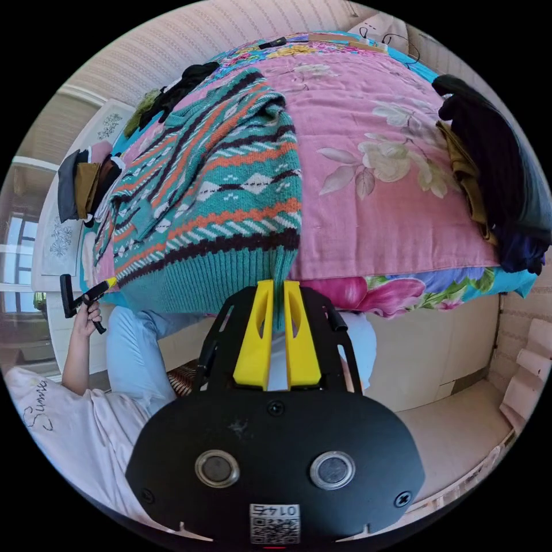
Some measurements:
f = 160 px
From this vantage point, how far off is the surface at (161, 394), in cm? 31.9
From this vantage point, how far off is the surface at (253, 364), in cm? 6.4
From this vantage point, how far off is the surface at (409, 206), in cm? 15.3
From this vantage point, how far off is the surface at (190, 164), in cm? 21.6
From this vantage point, how far off is the surface at (392, 265), in cm? 17.3
From this vantage point, how far off is the surface at (350, 270), in cm? 19.2
